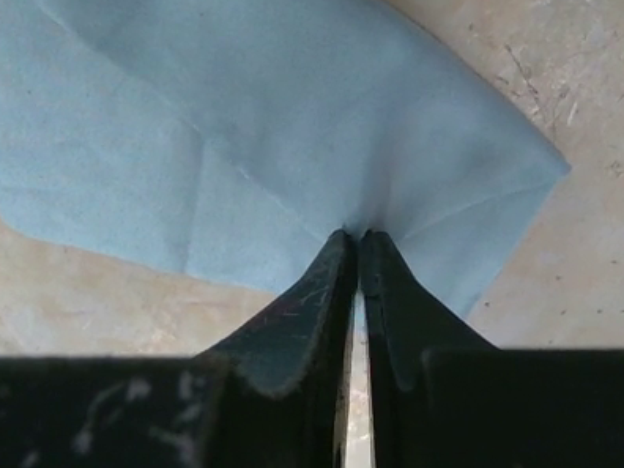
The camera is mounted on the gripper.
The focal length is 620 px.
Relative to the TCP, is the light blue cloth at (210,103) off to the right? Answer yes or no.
no

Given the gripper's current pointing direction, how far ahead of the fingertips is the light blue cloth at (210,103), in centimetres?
about 1.8 centimetres

